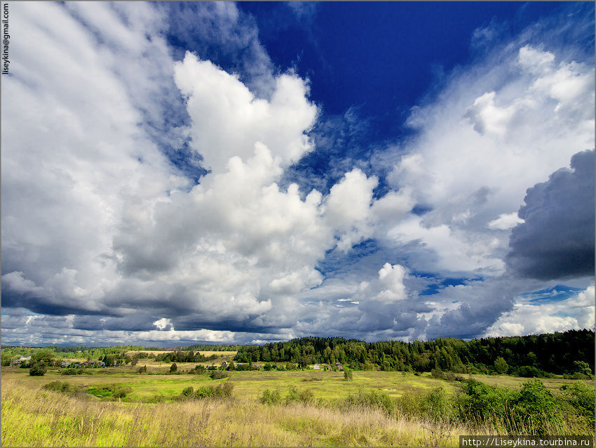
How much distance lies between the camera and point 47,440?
33.5 feet

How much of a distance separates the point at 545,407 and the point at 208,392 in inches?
2139

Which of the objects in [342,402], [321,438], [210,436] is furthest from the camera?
[342,402]

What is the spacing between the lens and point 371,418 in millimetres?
14094

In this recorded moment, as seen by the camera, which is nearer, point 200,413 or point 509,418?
point 200,413

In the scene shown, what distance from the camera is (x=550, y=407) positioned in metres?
17.2

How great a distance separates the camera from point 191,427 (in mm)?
10938

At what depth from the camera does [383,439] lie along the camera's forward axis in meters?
11.8

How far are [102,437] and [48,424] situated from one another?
3.41m

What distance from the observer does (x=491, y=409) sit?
1950 cm

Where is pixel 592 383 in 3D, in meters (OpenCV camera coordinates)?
(27.64, 14.96, 24.70)

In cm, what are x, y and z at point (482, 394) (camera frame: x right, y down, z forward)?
(1489, 1381, 2131)

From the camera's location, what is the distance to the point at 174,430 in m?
10.9

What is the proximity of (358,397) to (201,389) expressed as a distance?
115 ft

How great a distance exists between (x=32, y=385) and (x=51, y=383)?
4371 cm

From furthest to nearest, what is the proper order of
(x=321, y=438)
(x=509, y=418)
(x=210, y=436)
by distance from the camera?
(x=509, y=418) > (x=321, y=438) > (x=210, y=436)

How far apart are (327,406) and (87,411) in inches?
800

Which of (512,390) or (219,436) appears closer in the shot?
(219,436)

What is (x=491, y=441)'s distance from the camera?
12281mm

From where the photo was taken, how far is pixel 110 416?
13.0 metres

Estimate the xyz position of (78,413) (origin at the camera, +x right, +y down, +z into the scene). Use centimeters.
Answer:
(-1094, 947, 1316)

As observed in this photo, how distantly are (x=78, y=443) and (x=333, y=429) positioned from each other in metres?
10.9
